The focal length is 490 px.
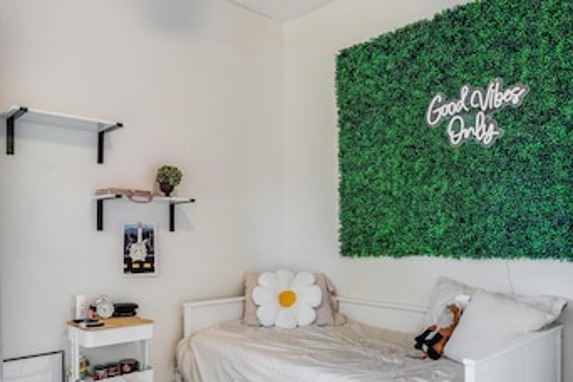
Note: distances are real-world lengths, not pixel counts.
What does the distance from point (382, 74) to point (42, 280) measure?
236cm

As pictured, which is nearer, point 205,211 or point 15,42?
point 15,42

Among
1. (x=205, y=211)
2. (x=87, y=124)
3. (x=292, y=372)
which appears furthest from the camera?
(x=205, y=211)

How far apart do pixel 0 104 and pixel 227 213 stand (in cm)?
153

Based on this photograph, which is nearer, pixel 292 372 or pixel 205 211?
pixel 292 372

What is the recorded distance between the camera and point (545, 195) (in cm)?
247

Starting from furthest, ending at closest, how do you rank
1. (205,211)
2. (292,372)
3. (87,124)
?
1. (205,211)
2. (87,124)
3. (292,372)

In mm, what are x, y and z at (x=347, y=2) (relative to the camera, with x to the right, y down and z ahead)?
(415, -1282, 3512)

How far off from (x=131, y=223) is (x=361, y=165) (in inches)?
60.0

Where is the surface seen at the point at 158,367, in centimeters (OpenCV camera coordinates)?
(-81, 112, 296)

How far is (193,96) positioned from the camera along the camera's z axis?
332 centimetres

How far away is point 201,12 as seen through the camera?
341cm

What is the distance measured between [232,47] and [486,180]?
1.97 metres

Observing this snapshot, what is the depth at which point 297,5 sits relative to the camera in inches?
144

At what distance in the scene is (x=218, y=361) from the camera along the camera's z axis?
2649 mm

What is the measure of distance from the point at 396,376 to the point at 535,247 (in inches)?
40.1

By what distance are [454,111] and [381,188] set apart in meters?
0.64

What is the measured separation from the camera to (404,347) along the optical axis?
263cm

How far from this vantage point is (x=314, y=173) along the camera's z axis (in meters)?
3.64

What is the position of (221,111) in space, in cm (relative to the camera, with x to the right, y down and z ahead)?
(-46, -55, 348)

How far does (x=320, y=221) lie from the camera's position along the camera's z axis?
3558 mm

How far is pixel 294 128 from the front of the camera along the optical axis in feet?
12.5

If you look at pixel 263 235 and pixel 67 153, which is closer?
pixel 67 153
